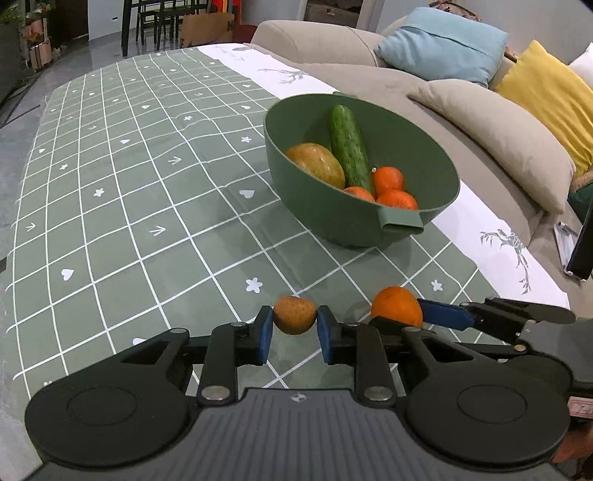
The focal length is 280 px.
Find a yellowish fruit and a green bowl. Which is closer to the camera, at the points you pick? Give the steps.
Yellowish fruit: pixel (295, 314), depth ≈ 14.3 cm
Green bowl: pixel (348, 221), depth ≈ 20.0 cm
Compare the depths: 14.3 < 20.0
Closer: yellowish fruit
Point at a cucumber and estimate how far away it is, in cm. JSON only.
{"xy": [348, 149], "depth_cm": 27.0}
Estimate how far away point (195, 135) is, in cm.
32.6
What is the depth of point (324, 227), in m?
0.224
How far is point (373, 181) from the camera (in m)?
0.274
